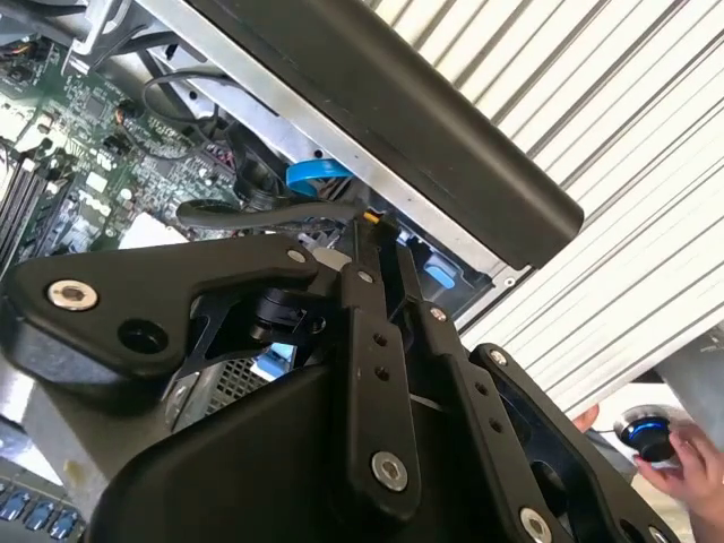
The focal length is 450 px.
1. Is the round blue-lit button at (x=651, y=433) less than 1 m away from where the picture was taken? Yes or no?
yes
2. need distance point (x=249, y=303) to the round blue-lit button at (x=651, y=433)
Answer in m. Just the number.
0.702
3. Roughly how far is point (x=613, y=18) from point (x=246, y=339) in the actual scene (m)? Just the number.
0.317
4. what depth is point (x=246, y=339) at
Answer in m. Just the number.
0.113
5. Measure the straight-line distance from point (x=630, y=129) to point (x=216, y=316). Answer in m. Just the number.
0.341
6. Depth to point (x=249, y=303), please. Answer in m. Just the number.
0.108
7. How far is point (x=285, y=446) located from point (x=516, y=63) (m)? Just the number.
0.314
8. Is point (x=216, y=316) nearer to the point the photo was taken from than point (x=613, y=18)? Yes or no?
yes
